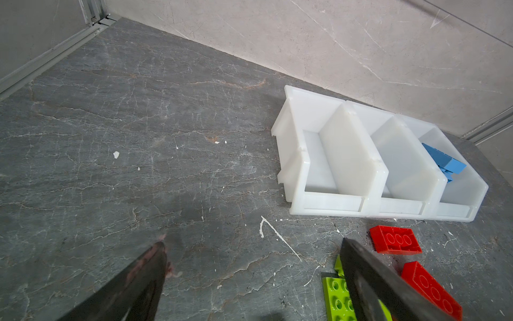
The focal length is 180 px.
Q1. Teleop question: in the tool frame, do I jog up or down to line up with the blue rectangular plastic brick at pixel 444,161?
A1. To aim directly at the blue rectangular plastic brick at pixel 444,161, the end effector must shift, in its own frame, down.

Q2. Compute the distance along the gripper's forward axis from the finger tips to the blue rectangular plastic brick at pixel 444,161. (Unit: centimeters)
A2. The blue rectangular plastic brick at pixel 444,161 is 20.7 cm ahead.

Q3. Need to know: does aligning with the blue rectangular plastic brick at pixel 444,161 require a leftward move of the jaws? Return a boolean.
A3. false

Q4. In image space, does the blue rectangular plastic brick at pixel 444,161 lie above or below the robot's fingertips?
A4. The blue rectangular plastic brick at pixel 444,161 appears above the robot's fingertips in the picture.

